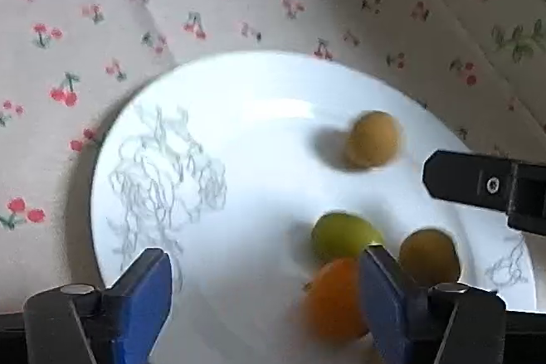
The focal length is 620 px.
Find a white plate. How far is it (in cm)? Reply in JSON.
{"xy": [217, 167], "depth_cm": 26.8}
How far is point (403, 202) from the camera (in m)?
0.293
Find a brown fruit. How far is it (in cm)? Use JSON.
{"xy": [374, 136], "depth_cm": 28.7}
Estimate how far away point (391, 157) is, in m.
0.295
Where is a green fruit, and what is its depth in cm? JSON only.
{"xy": [338, 234], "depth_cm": 24.5}
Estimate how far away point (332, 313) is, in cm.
22.1
